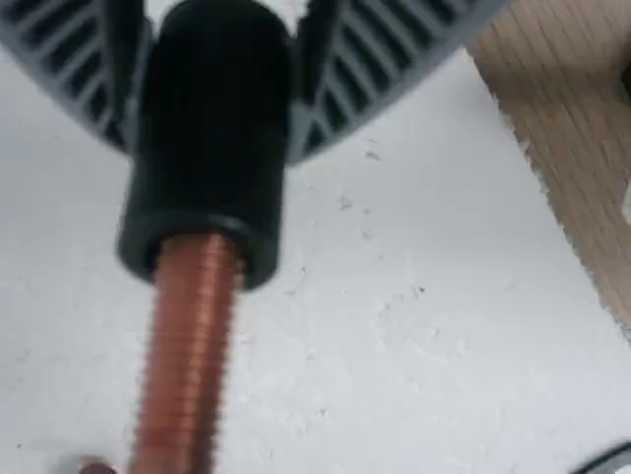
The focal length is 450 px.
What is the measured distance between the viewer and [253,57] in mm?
64

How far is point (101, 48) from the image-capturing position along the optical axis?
2.22 inches

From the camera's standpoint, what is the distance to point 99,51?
57 mm

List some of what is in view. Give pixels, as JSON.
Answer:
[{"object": "black sleeve", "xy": [212, 127]}]
